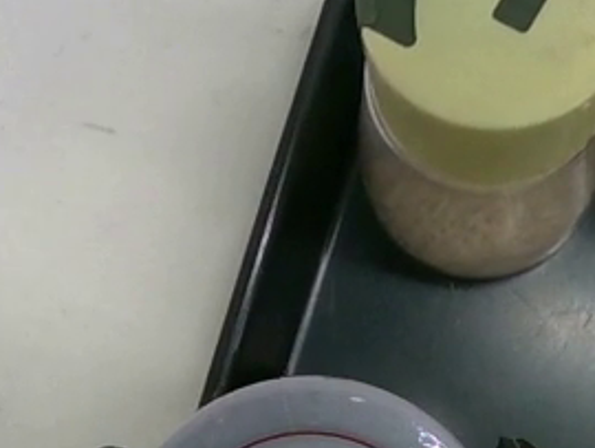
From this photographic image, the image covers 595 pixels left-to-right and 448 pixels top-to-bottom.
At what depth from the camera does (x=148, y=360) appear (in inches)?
9.91

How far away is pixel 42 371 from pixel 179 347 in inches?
1.66

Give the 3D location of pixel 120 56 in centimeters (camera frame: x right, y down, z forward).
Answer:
(-5.3, -4.9, 27.3)

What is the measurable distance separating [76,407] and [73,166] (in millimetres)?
72

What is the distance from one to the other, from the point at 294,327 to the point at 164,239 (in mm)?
48

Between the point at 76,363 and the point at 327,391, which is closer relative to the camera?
the point at 327,391

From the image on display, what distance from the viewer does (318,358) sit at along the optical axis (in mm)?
243

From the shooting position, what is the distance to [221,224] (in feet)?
0.84

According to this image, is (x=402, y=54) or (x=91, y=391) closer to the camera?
(x=402, y=54)

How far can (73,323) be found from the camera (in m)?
0.26

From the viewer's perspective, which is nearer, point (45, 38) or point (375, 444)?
point (375, 444)

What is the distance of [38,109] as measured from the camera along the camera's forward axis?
0.900ft

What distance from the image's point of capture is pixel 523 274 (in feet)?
0.78

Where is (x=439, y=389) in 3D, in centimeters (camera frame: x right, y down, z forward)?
(3.9, 4.6, 23.5)

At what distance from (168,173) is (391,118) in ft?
0.39

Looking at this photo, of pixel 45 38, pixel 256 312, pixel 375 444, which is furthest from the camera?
pixel 45 38

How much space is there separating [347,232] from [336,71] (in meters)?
0.04

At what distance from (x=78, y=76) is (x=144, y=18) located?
26 mm

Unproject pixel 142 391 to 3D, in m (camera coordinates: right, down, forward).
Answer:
(-0.045, 0.049, 0.250)

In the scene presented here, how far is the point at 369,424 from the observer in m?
0.12

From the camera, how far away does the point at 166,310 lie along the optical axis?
25.4 centimetres

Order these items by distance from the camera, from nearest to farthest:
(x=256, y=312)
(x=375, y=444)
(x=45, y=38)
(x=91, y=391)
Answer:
1. (x=375, y=444)
2. (x=256, y=312)
3. (x=91, y=391)
4. (x=45, y=38)

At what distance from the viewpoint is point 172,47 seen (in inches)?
10.67
